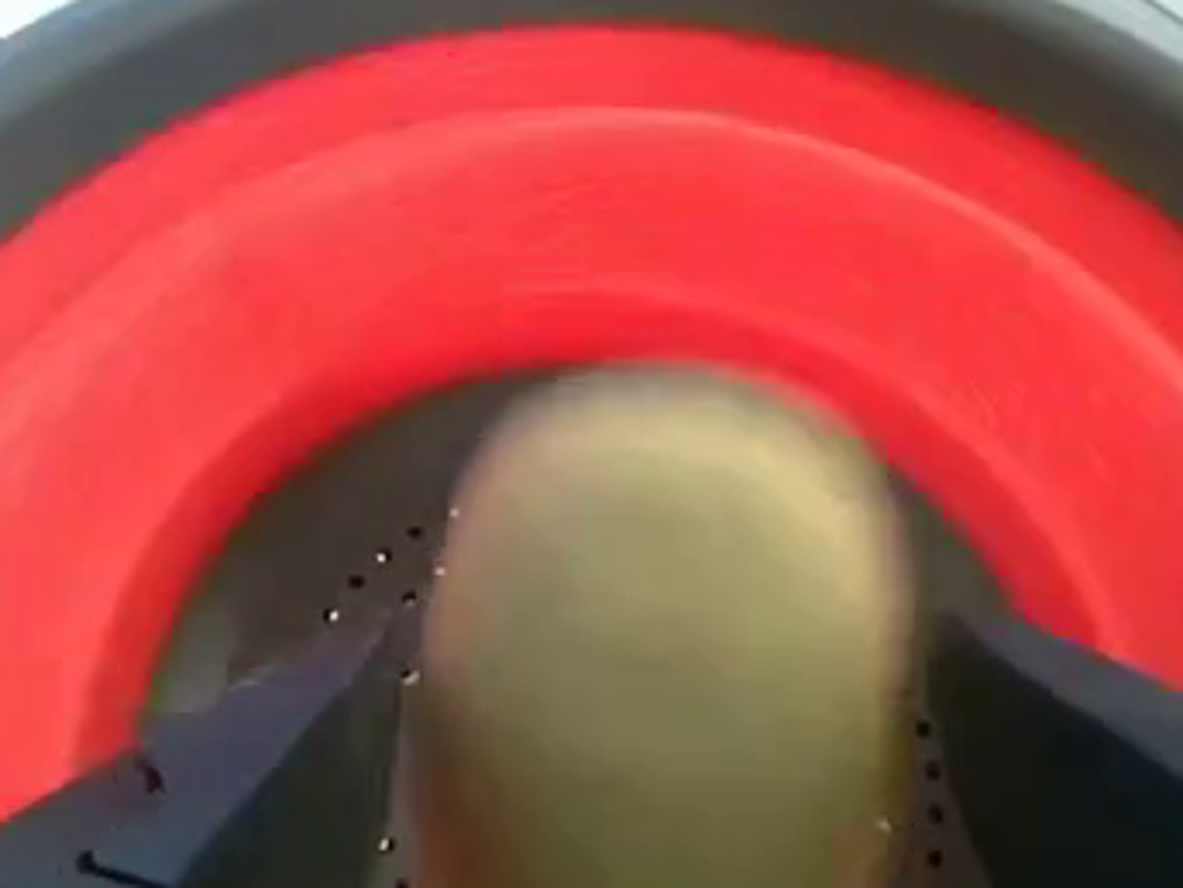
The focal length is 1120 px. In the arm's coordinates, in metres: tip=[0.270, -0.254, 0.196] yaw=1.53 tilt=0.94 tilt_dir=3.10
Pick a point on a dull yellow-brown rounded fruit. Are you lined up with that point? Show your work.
Dull yellow-brown rounded fruit: pixel (661, 745)
Going straight down, the gripper lands at: (687, 642)
Error right in the image ≈ -0.004 m
Error up in the image ≈ -0.016 m
Image right, in the arm's axes = (cos(yaw), sin(yaw)) = (cos(1.53), sin(1.53)) = (0.041, 0.999)
Image up, in the arm's axes = (-sin(yaw), cos(yaw)) = (-0.999, 0.041)
Move = error right * image right + error up * image up = -0.004 * (0.041, 0.999) + (-0.016) * (-0.999, 0.041) = (0.016, -0.005) m
New position = tip + move = (0.270, -0.254) + (0.016, -0.005) = (0.286, -0.259) m
Length of the move = sqrt(0.016^2 + (-0.005)^2) = 0.017 m
Lined up (within 0.02 m)? 0.017 < 0.02, so yes
